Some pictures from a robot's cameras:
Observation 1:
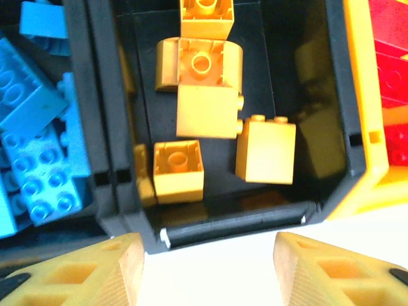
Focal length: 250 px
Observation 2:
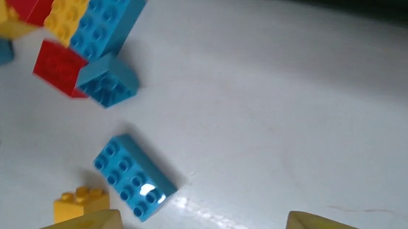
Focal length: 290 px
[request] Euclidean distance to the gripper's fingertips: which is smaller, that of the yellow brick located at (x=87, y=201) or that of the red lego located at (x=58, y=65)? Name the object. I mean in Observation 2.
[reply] The yellow brick.
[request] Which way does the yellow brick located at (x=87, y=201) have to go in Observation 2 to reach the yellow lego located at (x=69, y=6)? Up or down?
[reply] Up.
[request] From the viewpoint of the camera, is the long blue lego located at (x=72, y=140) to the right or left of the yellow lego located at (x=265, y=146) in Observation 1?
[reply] Left.
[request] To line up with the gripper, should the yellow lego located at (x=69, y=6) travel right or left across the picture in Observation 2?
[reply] Right.
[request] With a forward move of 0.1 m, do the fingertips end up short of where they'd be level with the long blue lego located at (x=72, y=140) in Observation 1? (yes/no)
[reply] No.
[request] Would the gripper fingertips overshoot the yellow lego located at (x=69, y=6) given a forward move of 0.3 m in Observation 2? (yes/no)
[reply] Yes.
